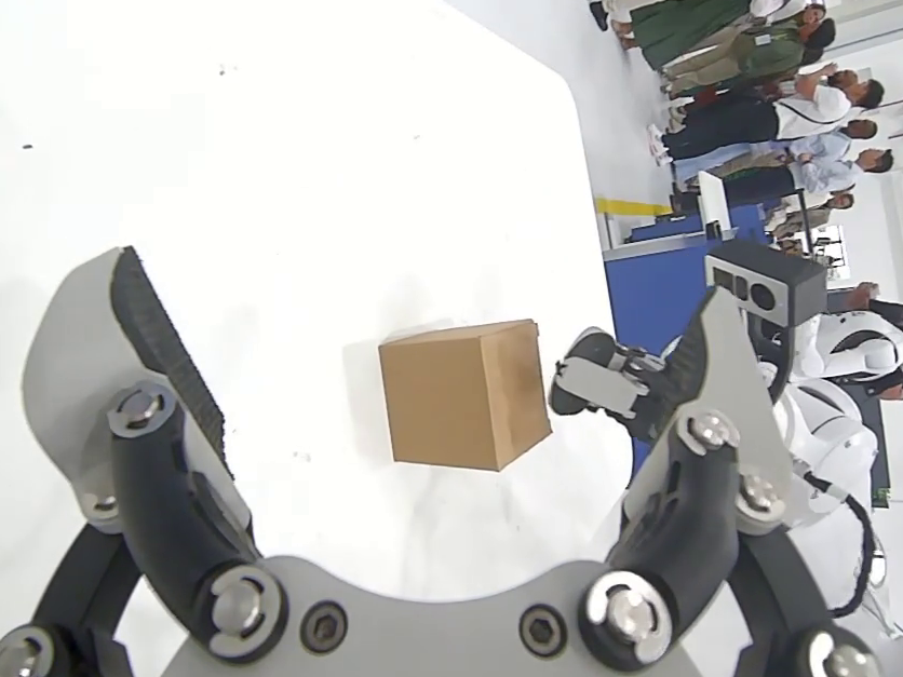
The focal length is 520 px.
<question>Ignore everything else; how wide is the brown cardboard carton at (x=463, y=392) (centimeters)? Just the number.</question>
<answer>10.6</answer>
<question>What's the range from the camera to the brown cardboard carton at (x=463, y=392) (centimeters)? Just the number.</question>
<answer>31.6</answer>
